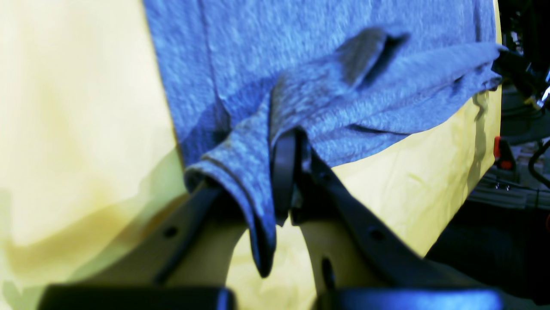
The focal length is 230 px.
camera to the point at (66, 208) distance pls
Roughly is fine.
4 in or so.
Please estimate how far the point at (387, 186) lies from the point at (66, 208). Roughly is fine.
10 in or so.
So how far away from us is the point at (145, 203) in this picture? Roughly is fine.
Estimated at 5 in.
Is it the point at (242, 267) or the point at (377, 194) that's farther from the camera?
The point at (377, 194), it's more distant.
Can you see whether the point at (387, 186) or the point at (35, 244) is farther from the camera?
The point at (387, 186) sits farther back.
